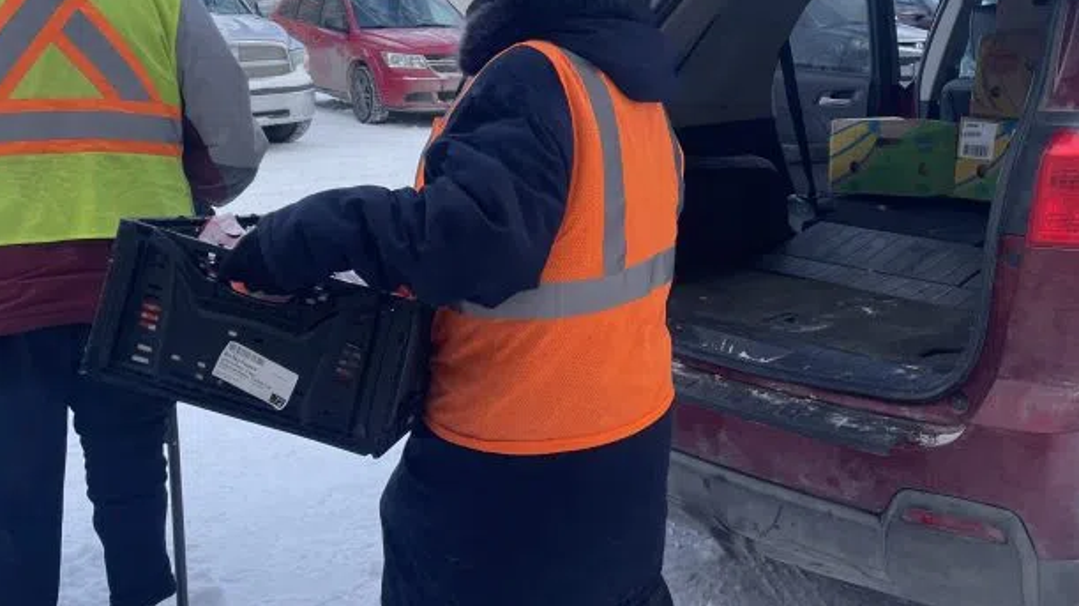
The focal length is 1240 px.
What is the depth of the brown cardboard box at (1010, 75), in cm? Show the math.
Edge pixels: (1011, 30), (998, 119)
Real span ~ 34.0 cm
Apparent span = sqrt((1011 - 998)**2 + (119 - 30)**2) = 90 px
Depth = focal length * real span / apparent span = 1240 * 34.0 / 90 = 468.4 cm
